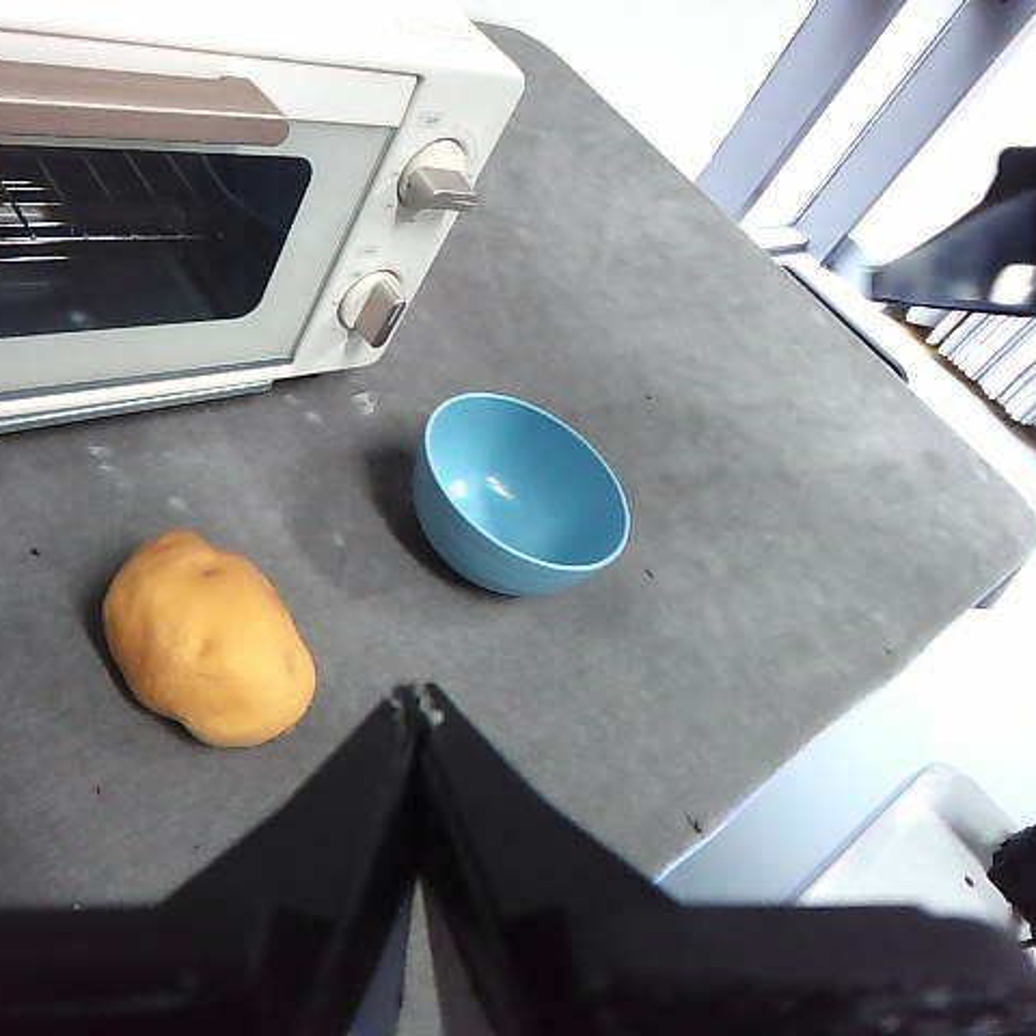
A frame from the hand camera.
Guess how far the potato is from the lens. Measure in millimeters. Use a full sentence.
Looking through the camera, the potato is about 358 millimeters away.
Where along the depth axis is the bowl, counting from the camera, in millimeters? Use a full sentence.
The bowl lies at roughly 556 millimeters from the camera.
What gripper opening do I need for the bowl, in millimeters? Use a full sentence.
The physical width of the bowl comes out to 119 millimeters.
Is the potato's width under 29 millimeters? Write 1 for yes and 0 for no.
0
